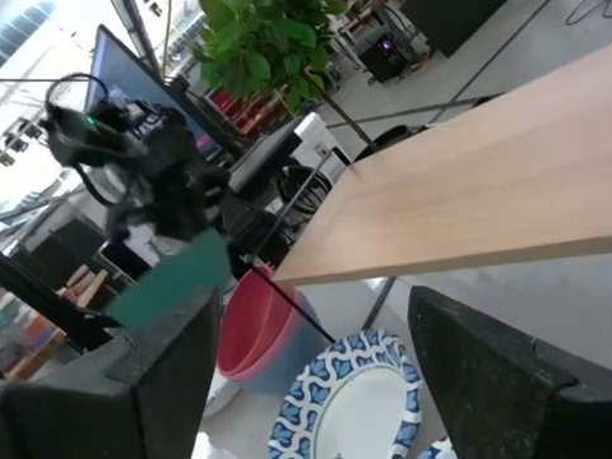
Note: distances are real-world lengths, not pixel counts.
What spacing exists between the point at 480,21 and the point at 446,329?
15.532ft

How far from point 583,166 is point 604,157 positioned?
0.036 ft

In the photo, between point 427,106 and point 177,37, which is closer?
point 427,106

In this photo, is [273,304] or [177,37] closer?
[273,304]

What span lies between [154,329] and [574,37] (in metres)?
3.343

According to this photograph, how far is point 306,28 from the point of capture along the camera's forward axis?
1.694ft

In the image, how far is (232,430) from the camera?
1.921 feet

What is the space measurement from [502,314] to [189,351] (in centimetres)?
39.7

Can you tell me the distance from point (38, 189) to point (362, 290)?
4.185 meters

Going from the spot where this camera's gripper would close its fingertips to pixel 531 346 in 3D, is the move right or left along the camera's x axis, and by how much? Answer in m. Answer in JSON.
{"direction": "right", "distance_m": 0.035}

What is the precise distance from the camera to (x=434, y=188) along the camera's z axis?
1.154 feet

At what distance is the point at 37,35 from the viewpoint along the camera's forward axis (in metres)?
3.562

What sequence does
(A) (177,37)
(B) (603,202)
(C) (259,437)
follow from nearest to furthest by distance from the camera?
(B) (603,202) → (C) (259,437) → (A) (177,37)

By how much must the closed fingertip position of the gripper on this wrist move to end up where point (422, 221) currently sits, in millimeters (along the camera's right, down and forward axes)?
(87, -26, 217)

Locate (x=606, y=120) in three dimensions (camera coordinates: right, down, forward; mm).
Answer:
(182, -66, 259)

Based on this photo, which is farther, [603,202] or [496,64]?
[496,64]

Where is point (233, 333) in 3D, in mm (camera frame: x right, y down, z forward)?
(-102, 147, 575)

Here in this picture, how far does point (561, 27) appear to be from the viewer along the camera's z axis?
290.2 centimetres

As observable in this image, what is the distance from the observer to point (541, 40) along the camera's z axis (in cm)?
300.3

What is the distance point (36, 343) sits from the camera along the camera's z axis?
2468 mm

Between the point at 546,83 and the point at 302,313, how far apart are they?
0.323m

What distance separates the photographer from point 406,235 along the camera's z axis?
0.328 meters

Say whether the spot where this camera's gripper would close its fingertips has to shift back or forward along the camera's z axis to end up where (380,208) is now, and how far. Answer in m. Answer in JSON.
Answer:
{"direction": "forward", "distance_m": 0.286}

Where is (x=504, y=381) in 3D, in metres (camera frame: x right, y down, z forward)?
(0.032, 0.025, 0.068)

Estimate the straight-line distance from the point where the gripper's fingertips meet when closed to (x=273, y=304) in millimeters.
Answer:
395

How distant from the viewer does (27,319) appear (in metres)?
2.590

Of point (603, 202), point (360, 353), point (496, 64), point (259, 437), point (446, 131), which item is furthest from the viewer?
point (496, 64)
